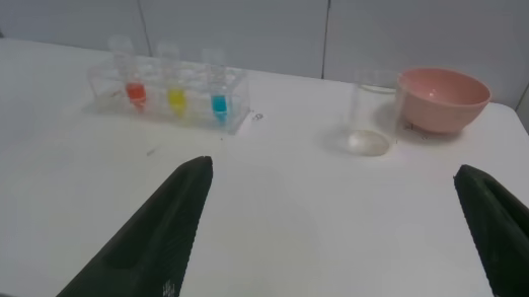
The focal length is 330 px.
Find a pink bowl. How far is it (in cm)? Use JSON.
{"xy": [444, 85], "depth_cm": 58.9}
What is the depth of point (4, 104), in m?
0.563
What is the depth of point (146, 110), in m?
0.559
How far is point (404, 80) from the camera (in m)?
0.571
